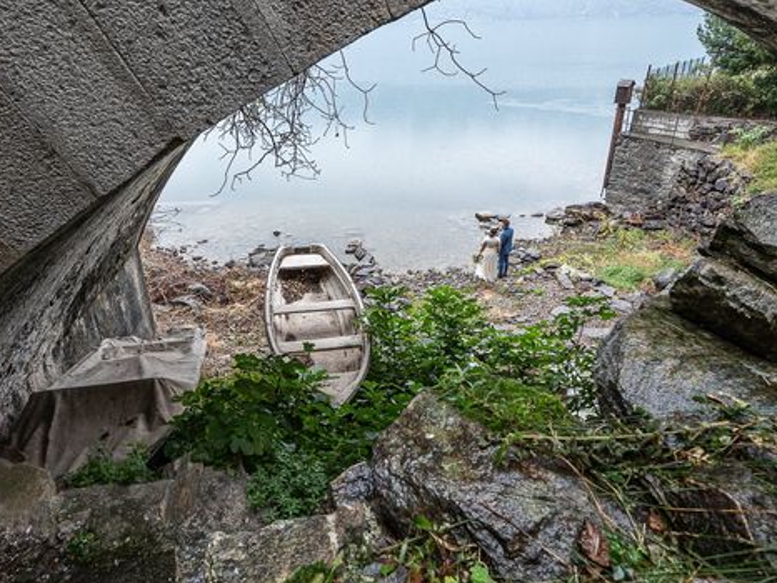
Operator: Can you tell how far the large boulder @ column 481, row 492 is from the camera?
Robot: ~2.75 metres
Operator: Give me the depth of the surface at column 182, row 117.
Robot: ~2.92 metres
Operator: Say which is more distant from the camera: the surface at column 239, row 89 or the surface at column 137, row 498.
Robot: the surface at column 137, row 498
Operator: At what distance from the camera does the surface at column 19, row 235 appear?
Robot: ~3.01 metres
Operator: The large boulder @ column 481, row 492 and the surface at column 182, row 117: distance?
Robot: ~2.20 metres
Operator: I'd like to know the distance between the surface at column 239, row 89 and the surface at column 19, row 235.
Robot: ~1.30 metres
